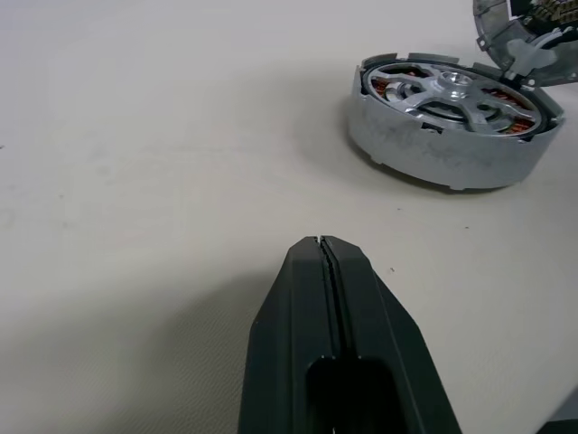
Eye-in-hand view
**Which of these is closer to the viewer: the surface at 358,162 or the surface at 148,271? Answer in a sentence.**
The surface at 148,271 is in front.

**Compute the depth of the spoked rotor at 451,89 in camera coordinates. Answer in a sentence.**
I'd say 16.6 cm.

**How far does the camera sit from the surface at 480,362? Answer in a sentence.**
The depth is 9.7 cm.

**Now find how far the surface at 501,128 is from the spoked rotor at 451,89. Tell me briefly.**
Around 3.1 cm, point to point.

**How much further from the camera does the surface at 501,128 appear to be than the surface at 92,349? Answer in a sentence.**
It's 5.8 cm farther away.

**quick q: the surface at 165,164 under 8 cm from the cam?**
No

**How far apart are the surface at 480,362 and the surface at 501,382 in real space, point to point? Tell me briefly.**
0.7 cm

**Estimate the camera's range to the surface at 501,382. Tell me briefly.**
9.4 cm.

